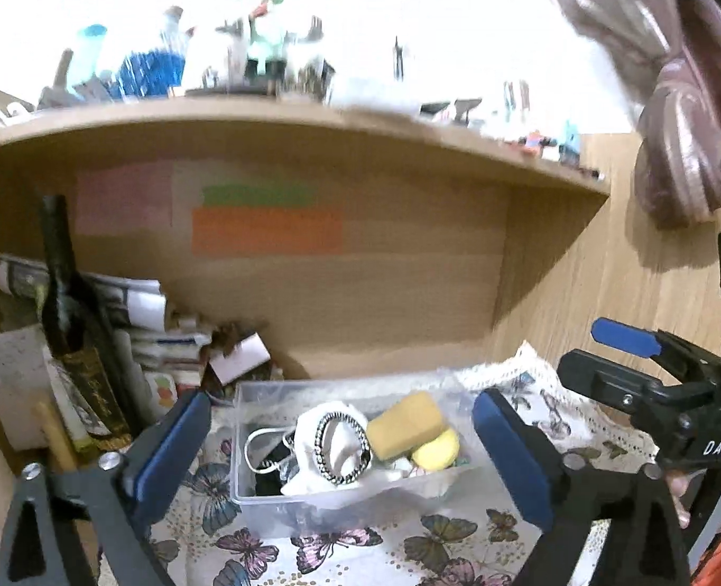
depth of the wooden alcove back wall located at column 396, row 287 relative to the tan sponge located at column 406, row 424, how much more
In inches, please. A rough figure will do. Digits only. 10
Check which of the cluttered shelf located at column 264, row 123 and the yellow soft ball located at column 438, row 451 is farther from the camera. yellow soft ball
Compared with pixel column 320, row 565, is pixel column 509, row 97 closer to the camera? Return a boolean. false
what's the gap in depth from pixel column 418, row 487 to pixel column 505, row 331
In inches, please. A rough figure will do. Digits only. 13
